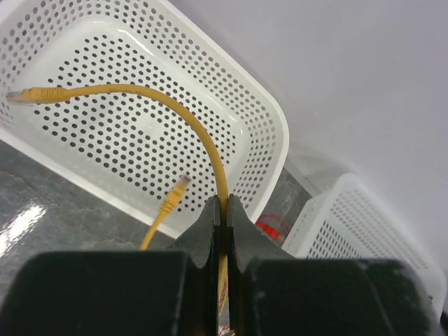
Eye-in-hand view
[request] Check whether pixel 130,20 lies at a greater depth than pixel 410,66.
[reply] Yes
[request] For this photo, is pixel 102,208 or the perforated white basket @ 270,122 closer to the camera?
[reply] pixel 102,208
[request] Is distance camera to pixel 217,43 smaller than 0.6 m?
[reply] Yes
[request] How far off is pixel 194,274 from whoever took this picture in metres? No need to be exact.
[reply] 0.04
